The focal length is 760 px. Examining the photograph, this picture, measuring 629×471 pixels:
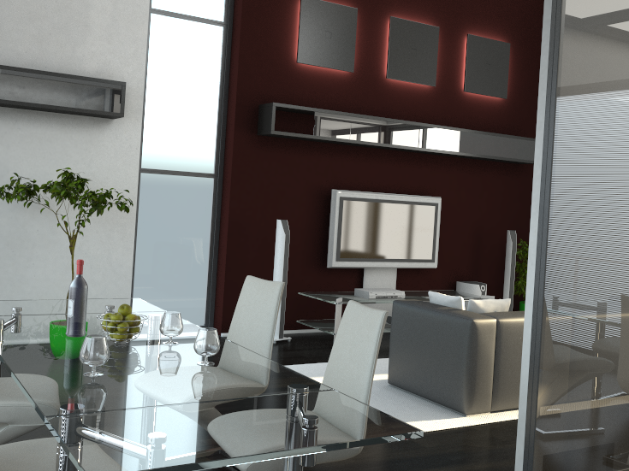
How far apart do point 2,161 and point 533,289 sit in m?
4.66

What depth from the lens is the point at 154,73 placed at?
7.16m

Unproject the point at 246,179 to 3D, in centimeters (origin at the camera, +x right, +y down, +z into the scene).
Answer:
(-67, -55, 747)

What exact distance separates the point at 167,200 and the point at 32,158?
51.4 inches

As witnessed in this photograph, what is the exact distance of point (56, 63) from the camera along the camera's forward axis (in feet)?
21.4

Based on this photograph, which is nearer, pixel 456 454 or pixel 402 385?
pixel 456 454

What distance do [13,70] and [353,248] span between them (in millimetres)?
3628

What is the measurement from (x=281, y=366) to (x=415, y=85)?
6.01 metres

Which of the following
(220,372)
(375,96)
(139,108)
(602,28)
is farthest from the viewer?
(375,96)

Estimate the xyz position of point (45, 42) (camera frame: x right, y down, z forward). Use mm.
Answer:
(-2263, -1634, 6462)

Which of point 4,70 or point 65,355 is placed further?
point 4,70

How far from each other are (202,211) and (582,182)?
188 inches

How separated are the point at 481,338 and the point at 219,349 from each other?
2.37 m

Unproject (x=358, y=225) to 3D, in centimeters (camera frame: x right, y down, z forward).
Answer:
(46, -11, 792)

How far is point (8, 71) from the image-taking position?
6061mm

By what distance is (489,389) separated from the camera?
5097mm

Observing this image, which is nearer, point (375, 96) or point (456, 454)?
point (456, 454)

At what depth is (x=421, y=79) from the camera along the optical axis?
8369 mm

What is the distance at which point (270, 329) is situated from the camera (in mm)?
3753

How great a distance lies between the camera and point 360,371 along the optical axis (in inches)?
118

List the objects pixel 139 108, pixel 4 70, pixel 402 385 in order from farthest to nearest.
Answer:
pixel 139 108 > pixel 4 70 > pixel 402 385

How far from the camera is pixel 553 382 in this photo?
11.3ft

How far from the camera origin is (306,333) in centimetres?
785
